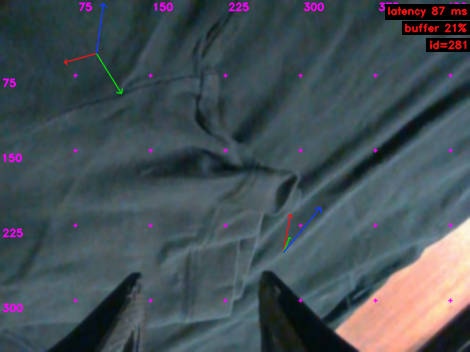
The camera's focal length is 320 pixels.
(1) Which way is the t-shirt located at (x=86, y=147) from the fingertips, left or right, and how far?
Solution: About 0.046 metres left.
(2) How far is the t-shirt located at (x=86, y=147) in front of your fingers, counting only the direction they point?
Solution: Roughly 0.047 metres ahead of the tips.
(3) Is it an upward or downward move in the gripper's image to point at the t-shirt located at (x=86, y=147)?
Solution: Up from the camera's view.
